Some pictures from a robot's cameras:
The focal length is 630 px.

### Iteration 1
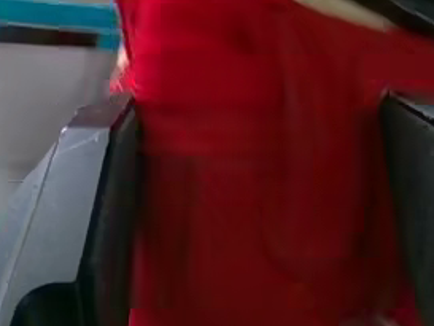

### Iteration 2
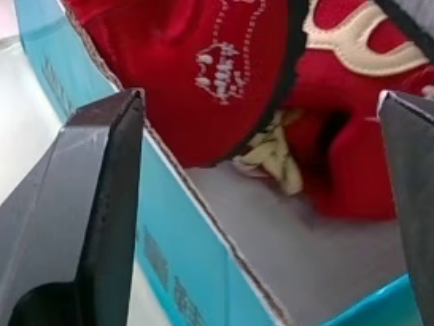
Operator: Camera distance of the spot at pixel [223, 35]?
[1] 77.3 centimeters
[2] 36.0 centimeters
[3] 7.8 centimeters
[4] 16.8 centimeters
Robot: 4
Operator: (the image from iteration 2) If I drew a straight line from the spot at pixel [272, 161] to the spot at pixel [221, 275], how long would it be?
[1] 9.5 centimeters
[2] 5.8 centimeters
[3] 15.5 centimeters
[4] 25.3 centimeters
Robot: 1
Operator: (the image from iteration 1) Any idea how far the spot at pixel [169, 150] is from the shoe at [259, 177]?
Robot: 1.4 centimeters.
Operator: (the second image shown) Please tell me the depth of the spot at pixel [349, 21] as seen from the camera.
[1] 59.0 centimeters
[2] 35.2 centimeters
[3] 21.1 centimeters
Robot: 3
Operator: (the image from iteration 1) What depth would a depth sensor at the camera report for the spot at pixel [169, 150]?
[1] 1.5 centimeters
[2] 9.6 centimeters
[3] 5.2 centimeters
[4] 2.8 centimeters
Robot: 2
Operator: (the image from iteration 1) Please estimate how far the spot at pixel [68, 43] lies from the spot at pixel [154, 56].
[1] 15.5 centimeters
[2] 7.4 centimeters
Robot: 1
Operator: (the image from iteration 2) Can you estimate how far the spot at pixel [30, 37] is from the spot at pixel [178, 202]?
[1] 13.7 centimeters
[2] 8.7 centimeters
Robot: 1
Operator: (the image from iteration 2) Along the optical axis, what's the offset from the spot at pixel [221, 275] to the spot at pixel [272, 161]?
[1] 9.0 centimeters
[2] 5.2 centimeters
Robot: 1
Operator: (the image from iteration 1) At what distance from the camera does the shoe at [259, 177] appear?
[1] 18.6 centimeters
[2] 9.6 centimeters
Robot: 2
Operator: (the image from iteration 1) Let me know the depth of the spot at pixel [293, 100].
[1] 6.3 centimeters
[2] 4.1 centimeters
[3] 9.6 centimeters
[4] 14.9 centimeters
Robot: 3
